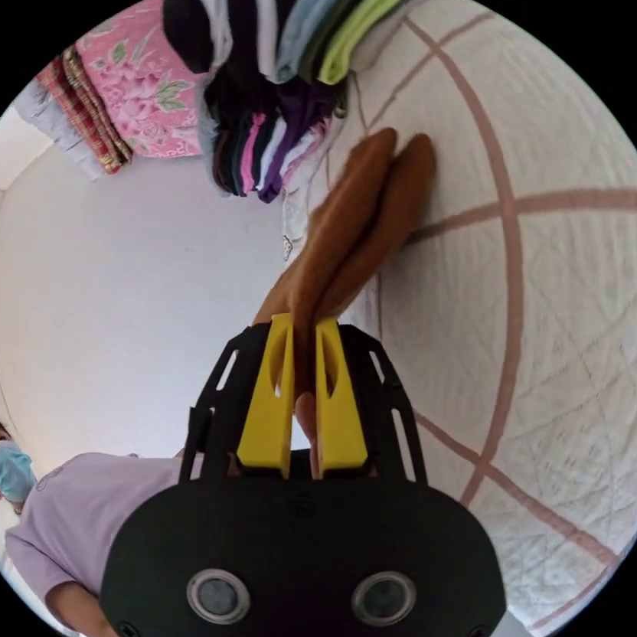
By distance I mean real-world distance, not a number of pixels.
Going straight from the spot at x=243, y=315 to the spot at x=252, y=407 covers 979 mm.
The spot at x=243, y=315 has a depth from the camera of 987 mm.
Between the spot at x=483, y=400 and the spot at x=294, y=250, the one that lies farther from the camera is the spot at x=294, y=250.
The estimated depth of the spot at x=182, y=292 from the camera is 874 mm.
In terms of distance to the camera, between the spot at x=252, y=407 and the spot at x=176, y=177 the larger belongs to the spot at x=176, y=177.
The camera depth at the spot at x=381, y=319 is 350 mm.
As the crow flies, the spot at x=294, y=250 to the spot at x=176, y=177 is 750 mm.
